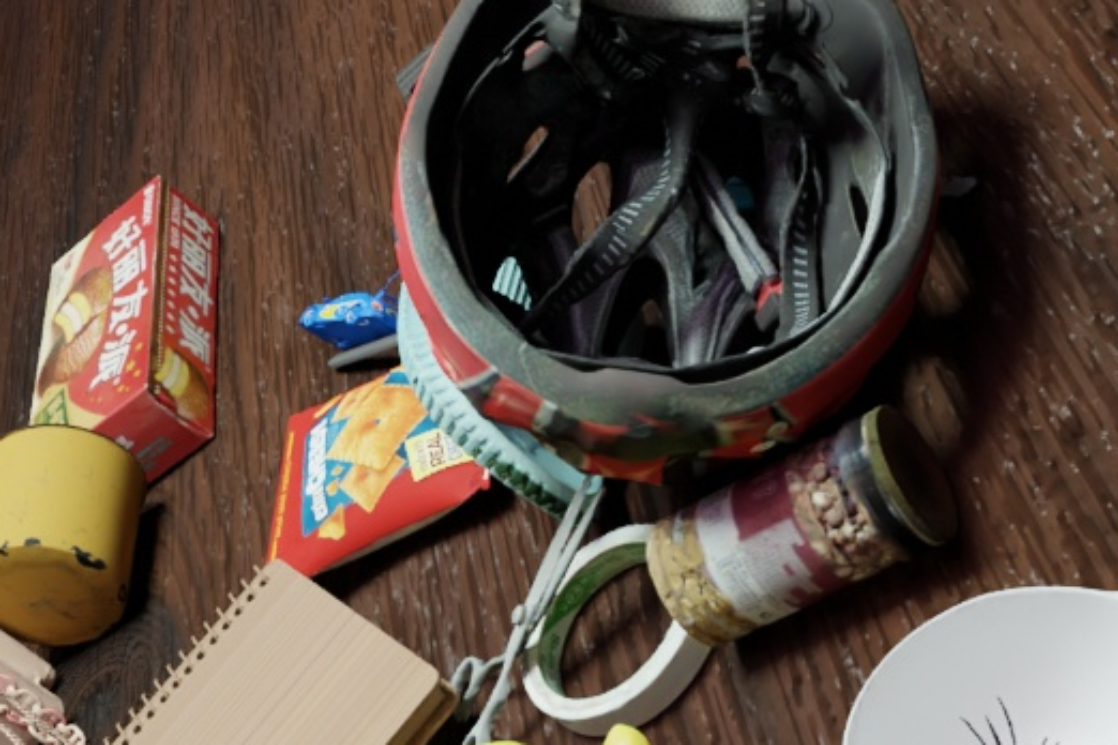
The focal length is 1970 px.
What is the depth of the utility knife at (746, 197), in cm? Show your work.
Opposite edges: (728, 194), (977, 189)
True span across the view ≈ 11.2 cm
Span in pixels = √((977 - 728)² + (194 - 189)²) = 249 px
Distance from the camera = focal length × true span / span in pixels = 1970 × 11.2 / 249 = 88.6 cm
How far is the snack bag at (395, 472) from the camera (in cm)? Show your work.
Opposite edges: (269, 552), (472, 458)
True span across the view ≈ 11.5 cm
Span in pixels = √((472 - 269)² + (552 - 458)²) = 224 px
Distance from the camera = focal length × true span / span in pixels = 1970 × 11.5 / 224 = 101.1 cm
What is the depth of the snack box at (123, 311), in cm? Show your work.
Opposite edges: (160, 176), (123, 448)
True span across the view ≈ 18.0 cm
Span in pixels = √((160 - 123)² + (448 - 176)²) = 275 px
Distance from the camera = focal length × true span / span in pixels = 1970 × 18.0 / 275 = 128.9 cm
